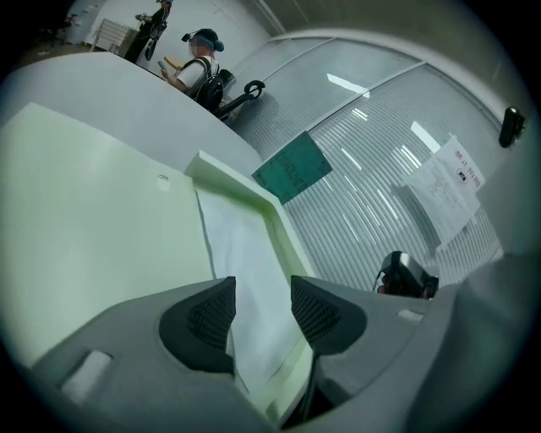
Q: At what distance from the camera does the sheet located at (246, 254) appear?
A: 8.5 in.
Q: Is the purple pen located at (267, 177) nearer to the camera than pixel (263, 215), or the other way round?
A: Not found.
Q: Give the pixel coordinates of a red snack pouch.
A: No red snack pouch in this image.
Q: Which of the two, pixel (319, 306) or pixel (223, 234), is further from the camera?
A: Pixel (223, 234).
